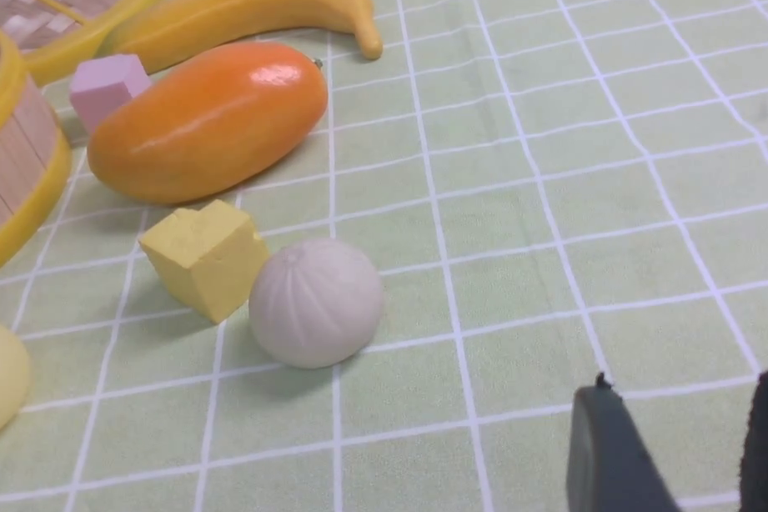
Where along the depth axis is the off-white bun near (x=318, y=286), counting from the camera? 10.7 in
width of the off-white bun near (x=318, y=286)? 2.0 in
